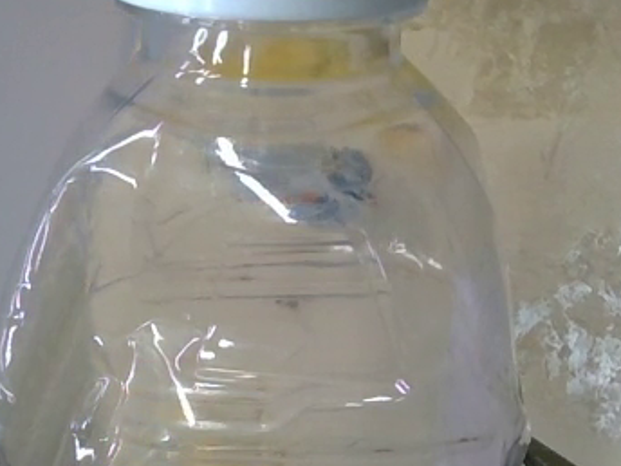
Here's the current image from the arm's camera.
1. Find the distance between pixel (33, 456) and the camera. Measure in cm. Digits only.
10
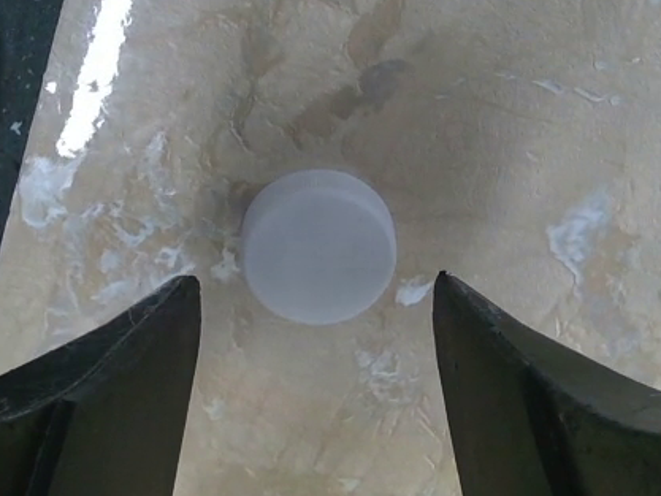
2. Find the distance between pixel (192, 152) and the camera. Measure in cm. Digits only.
15
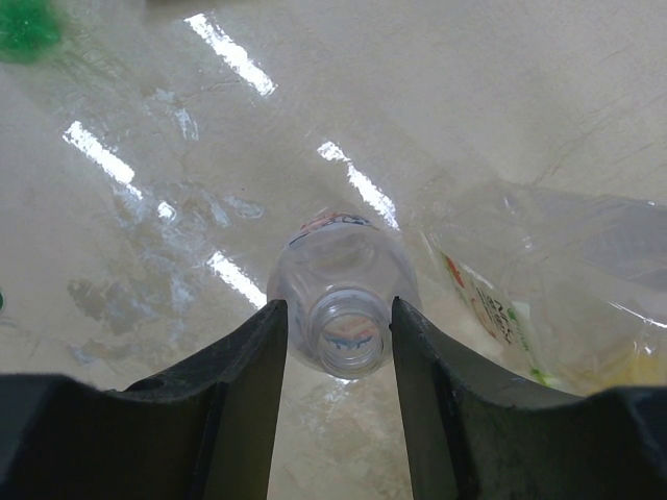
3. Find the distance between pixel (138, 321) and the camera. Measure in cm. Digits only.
34
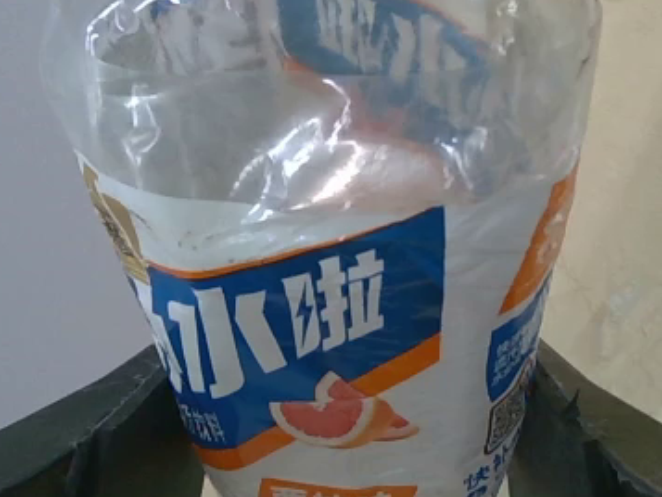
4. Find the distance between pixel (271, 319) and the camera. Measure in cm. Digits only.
9
